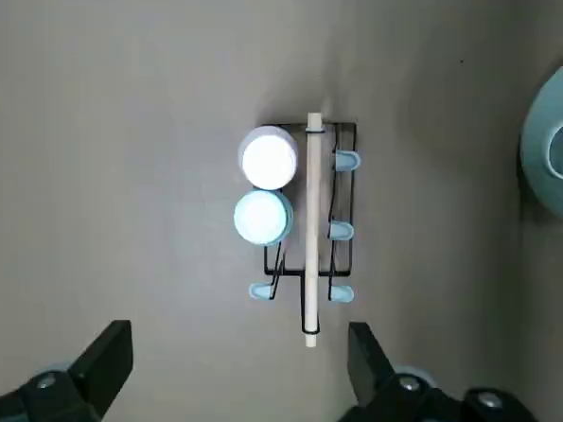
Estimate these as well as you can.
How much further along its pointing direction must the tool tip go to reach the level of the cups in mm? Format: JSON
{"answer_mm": 240}
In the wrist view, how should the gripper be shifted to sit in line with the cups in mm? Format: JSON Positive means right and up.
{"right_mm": 5, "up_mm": 8}
